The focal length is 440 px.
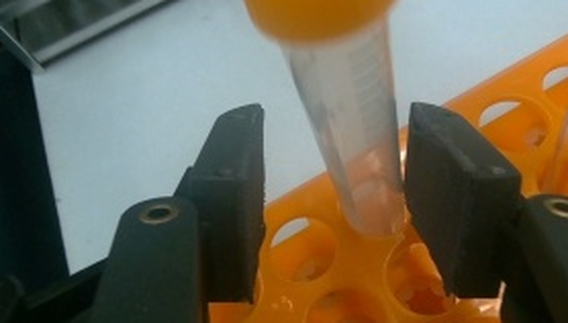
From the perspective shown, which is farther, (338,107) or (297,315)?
(297,315)

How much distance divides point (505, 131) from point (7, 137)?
301mm

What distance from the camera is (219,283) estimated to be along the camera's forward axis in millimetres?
80

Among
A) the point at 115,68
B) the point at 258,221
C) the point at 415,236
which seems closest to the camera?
the point at 258,221

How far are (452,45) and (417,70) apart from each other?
0.022 metres

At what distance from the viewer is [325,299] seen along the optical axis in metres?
0.108

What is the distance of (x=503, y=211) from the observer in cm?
7.2

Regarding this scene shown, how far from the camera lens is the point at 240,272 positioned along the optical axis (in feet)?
0.263

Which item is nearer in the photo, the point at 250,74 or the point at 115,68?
the point at 250,74

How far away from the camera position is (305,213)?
12.1cm

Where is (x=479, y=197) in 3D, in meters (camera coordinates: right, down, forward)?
(0.032, 0.006, 0.071)

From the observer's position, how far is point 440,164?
0.081 m

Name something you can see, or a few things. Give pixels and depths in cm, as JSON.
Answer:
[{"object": "tube", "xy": [346, 93], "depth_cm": 6.9}]

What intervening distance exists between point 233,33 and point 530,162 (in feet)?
0.570

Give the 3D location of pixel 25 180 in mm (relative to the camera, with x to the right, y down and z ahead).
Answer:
(-159, 12, 280)

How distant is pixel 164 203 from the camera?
7.7 cm

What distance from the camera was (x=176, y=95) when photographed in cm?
22.7

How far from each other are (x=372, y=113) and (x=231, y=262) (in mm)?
36
